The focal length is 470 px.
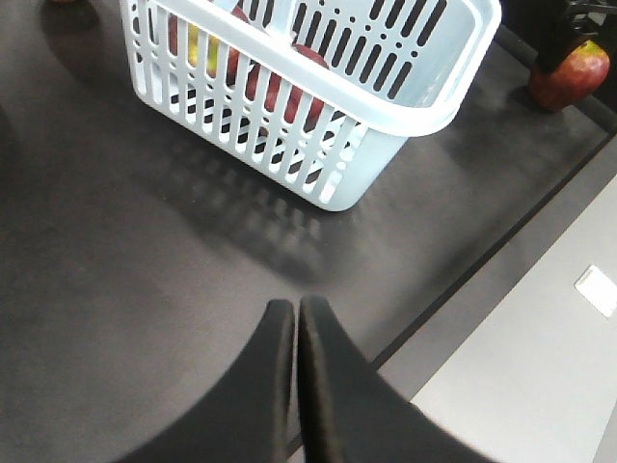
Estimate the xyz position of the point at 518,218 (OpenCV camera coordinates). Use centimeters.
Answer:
(20.8, 0.9, 45.8)

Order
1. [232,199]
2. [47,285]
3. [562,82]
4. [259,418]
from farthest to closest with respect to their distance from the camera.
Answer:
[562,82] > [232,199] > [47,285] > [259,418]

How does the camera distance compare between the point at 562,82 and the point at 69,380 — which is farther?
the point at 562,82

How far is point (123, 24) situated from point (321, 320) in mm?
325

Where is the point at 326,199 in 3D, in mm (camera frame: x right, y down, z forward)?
(22, -8, 388)

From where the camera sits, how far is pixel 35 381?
28.7 centimetres

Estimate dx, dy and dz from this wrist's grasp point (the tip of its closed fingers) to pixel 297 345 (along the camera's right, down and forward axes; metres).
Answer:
(-0.001, 0.002, -0.007)

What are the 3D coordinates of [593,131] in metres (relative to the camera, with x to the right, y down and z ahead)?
(0.344, -0.091, 0.565)

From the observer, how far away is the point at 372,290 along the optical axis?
379mm

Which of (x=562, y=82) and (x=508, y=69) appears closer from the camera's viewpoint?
(x=562, y=82)

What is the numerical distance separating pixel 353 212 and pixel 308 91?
15.6 centimetres

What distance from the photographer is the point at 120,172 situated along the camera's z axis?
15.03 inches

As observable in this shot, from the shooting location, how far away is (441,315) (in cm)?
30.9

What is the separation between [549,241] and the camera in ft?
1.188

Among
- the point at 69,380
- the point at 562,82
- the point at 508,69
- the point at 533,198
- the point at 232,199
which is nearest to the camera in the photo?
the point at 69,380

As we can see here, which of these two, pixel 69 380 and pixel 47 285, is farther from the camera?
pixel 47 285

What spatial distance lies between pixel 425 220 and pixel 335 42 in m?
0.191

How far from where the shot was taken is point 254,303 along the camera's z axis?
34.9 cm

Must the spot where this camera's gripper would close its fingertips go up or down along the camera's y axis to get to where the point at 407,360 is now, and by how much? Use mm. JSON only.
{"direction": "down", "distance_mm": 61}

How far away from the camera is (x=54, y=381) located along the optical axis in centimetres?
29.0

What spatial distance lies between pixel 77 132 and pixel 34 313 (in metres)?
0.155

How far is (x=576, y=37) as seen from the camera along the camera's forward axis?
477 millimetres

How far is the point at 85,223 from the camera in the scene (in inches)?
13.81

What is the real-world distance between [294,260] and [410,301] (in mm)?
98

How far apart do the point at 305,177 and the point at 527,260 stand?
0.572 feet

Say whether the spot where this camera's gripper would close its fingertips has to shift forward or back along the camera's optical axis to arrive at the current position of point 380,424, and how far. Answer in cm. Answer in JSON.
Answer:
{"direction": "back", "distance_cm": 5.3}

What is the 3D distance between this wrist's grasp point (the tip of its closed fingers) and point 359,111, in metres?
0.184
